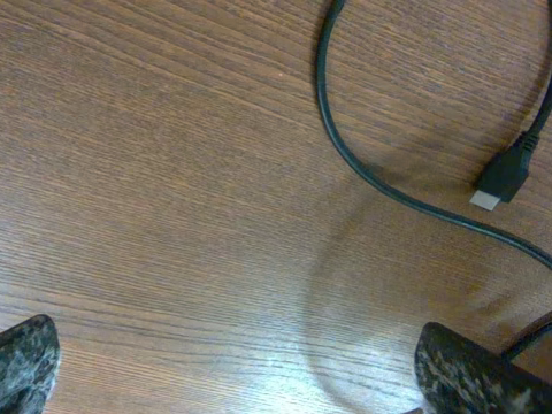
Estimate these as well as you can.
In this image, the depth of the plug is roughly 228 mm.
The span of the plug from edge to edge is 23 mm.
Taking its longest dimension, the plug measures about 51 mm.
